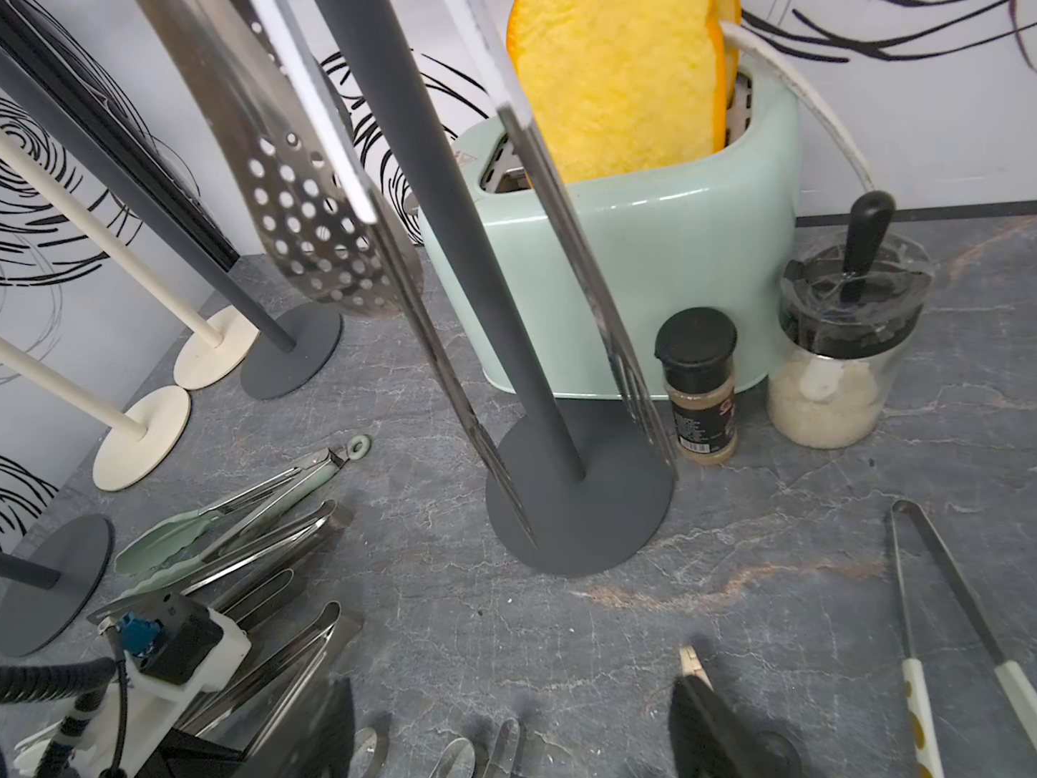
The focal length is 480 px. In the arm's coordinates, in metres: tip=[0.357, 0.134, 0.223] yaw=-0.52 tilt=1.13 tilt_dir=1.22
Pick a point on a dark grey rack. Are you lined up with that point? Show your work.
Dark grey rack: pixel (610, 520)
Spot straight below the gripper: (644, 771)
Offset right in the picture ≈ -0.001 m
Offset up in the picture ≈ 0.133 m
Picture right, in the arm's axes = (cos(yaw), sin(yaw)) = (cos(-0.52), sin(-0.52)) = (0.868, -0.497)
Picture up, in the arm's axes = (-sin(yaw), cos(yaw)) = (0.497, 0.868)
Move = offset right × picture right + offset up × picture up = -0.001 × (0.868, -0.497) + 0.133 × (0.497, 0.868) = (0.065, 0.116) m
Target = tip + move = (0.357, 0.134) + (0.065, 0.116) = (0.422, 0.250) m
Distance to move = √(0.065² + 0.116²) = 0.133 m
Lined up (within 0.02 m)? 0.133 ≥ 0.02, so no
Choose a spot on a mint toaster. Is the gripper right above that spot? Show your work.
Mint toaster: pixel (653, 259)
Spot straight below the gripper: (644, 771)
Offset right in the picture ≈ 0.053 m
Offset up in the picture ≈ 0.207 m
Picture right, in the arm's axes = (cos(yaw), sin(yaw)) = (cos(-0.52), sin(-0.52)) = (0.868, -0.497)
Picture up, in the arm's axes = (-sin(yaw), cos(yaw)) = (0.497, 0.868)
Move = offset right × picture right + offset up × picture up = 0.053 × (0.868, -0.497) + 0.207 × (0.497, 0.868) = (0.149, 0.153) m
Target = tip + move = (0.357, 0.134) + (0.149, 0.153) = (0.506, 0.287) m
Distance to move = √(0.149² + 0.153²) = 0.214 m
Lined up (within 0.02 m)? 0.214 ≥ 0.02, so no
